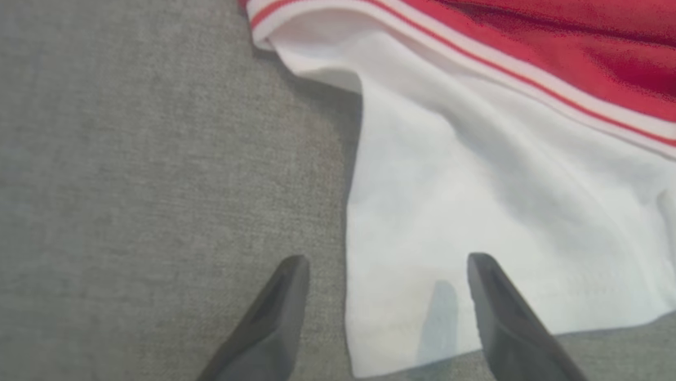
Prompt: I'd like the distance from the camera to the point at (15, 87). Reply in plain English.
Response: About 117 mm from the camera.

Prompt: How far does the camera sit from the point at (491, 261)? Reply in plain English.
Response: It's roughly 95 mm from the lens.

Prompt: From the camera, how far is the point at (336, 22)? Reply in plain English.
Response: The point at (336, 22) sits about 123 mm away.

Prompt: i need the depth for the point at (438, 333)
Reply in plain English.
Response: Its depth is about 113 mm.

Prompt: what's the real distance the point at (491, 261) to the point at (336, 22)
Reply in plain English.
Response: About 81 mm apart.

Prompt: Give me the depth of the point at (393, 134). Reply in plain English.
Response: It's about 120 mm away.

